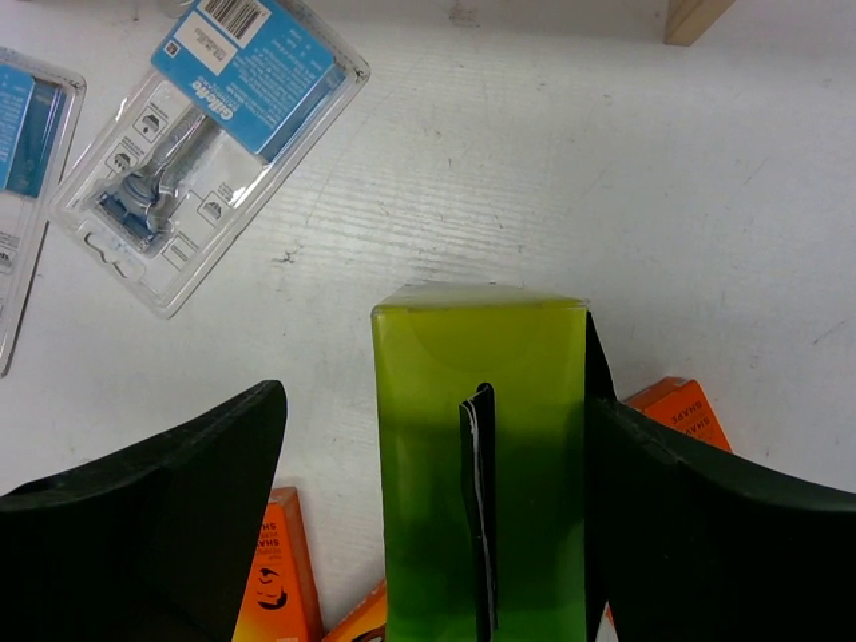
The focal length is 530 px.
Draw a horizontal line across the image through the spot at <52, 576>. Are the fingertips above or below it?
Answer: Above
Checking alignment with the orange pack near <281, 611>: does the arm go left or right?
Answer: Left
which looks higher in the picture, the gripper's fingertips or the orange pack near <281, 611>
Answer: The gripper's fingertips
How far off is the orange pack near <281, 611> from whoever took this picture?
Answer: 30.7cm
